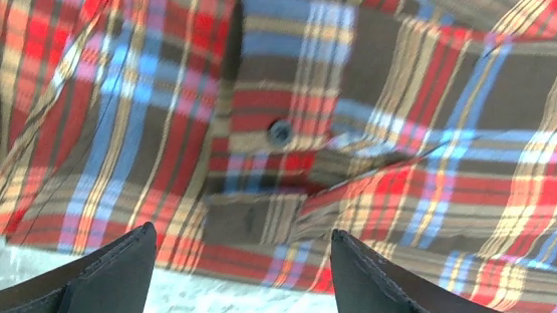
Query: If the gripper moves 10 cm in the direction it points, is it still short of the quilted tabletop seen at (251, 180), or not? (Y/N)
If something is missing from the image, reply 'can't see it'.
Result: can't see it
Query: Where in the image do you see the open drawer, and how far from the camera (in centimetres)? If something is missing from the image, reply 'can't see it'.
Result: can't see it
